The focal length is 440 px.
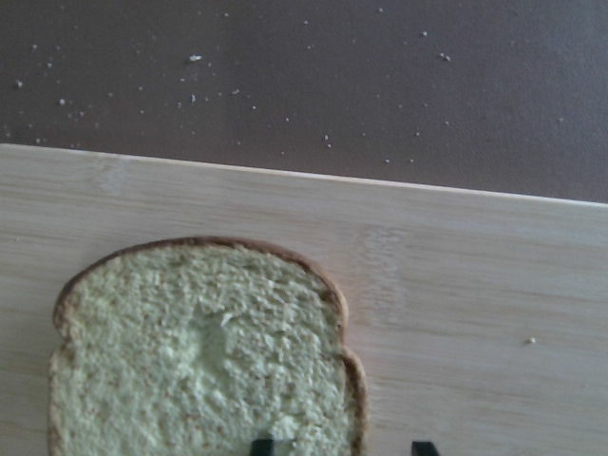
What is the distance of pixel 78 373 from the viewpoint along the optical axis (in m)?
0.154

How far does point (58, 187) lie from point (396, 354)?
0.487 ft

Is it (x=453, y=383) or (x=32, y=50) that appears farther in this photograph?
(x=32, y=50)

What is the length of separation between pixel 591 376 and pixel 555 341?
19 mm

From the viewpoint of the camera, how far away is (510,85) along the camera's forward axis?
0.583ft

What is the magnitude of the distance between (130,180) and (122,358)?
0.068 metres

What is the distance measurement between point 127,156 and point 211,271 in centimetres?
6.2

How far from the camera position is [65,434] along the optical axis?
15.3 cm

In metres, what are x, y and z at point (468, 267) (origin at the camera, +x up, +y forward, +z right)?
(-0.015, 0.165, 0.062)

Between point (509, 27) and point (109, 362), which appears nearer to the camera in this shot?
point (109, 362)

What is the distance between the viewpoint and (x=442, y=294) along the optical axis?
0.166 meters

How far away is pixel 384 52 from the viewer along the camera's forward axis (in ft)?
0.594

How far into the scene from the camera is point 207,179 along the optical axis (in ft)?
0.563

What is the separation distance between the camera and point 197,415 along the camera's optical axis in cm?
15.3

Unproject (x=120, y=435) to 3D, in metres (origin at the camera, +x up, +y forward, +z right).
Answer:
(-0.073, 0.153, -0.064)

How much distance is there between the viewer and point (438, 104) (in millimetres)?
180

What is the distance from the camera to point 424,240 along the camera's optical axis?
6.54 inches

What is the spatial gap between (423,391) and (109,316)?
11.8 centimetres

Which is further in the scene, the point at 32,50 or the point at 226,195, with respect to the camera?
the point at 32,50

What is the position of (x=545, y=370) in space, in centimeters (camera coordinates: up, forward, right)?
(-5.4, 16.5, 9.0)
